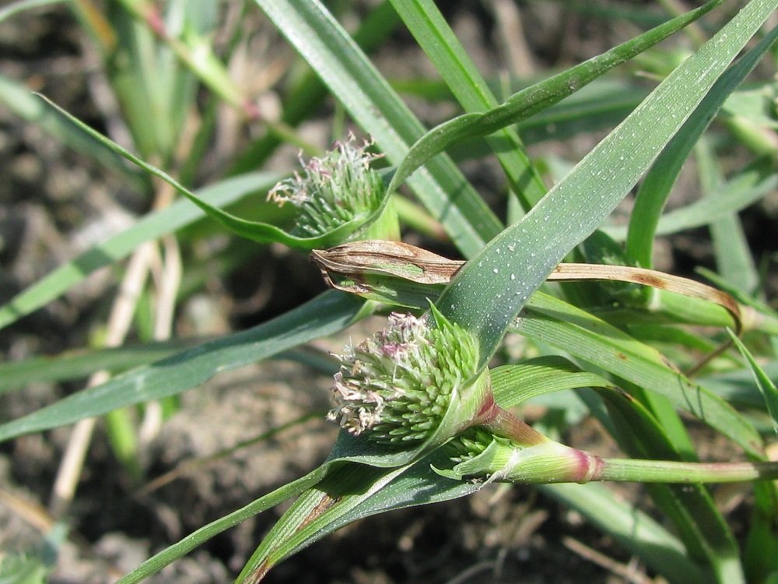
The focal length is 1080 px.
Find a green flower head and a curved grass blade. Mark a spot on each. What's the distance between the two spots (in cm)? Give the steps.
Green flower head: at (410, 382), depth ≈ 8.7 cm
Curved grass blade: at (235, 221), depth ≈ 9.7 cm
Difference in the image plane ≈ 2.1 cm
Depth difference = 9.7 - 8.7 = 1.0 cm
Straight-line distance = √(difference in the image plane² + depth difference²) = √(2.1² + 1.0²) = 2.3 cm
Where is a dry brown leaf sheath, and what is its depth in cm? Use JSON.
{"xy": [447, 268], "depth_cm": 9.6}
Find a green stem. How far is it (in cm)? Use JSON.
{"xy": [508, 425], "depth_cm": 9.1}
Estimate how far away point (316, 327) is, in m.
0.11
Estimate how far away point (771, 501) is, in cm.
11.2
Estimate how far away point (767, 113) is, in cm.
12.4
